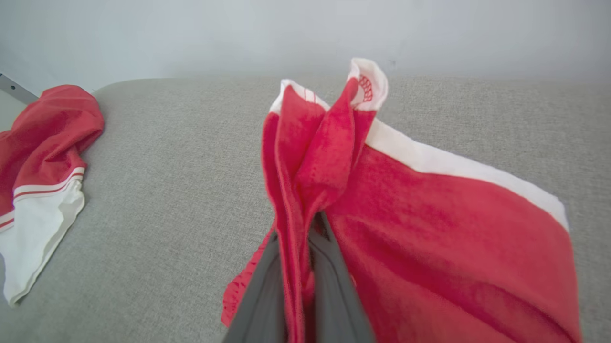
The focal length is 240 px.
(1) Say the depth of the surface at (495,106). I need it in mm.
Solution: 152 mm.
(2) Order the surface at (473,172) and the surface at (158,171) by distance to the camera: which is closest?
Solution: The surface at (473,172).
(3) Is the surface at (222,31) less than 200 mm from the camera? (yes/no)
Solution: No.
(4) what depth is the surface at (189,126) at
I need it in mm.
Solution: 253 mm.
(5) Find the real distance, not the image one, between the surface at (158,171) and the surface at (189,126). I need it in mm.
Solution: 61 mm.
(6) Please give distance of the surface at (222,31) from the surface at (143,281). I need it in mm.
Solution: 464 mm.
